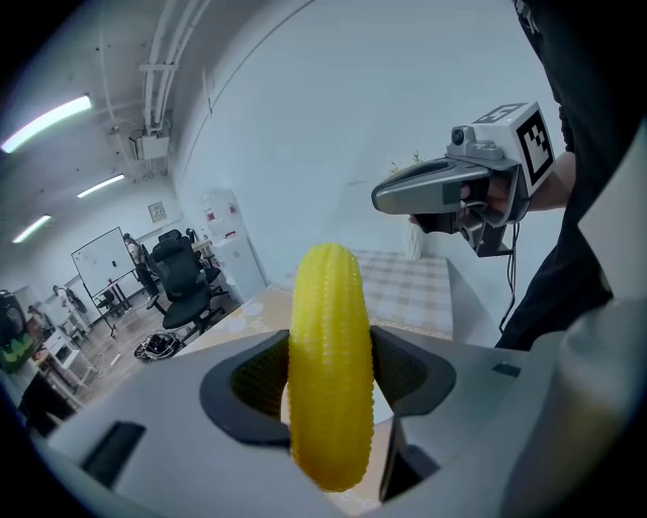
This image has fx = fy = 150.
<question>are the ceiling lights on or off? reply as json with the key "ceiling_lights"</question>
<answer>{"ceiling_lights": "on"}</answer>
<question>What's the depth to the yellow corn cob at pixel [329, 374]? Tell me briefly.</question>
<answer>61 mm.</answer>
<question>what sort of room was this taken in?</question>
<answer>an office or lab-type room</answer>
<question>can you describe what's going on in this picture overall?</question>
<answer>a gripper with dark jaws is holding up a yellow corn cob in front of a table with patterned and checked cloths. on the right, a person in dark clothes holds a grey handheld device with a black and white marker on it. the background has white walls, office chairs, a whiteboard and bright ceiling lights.</answer>
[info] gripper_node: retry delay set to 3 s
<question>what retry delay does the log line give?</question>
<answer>3 s</answer>
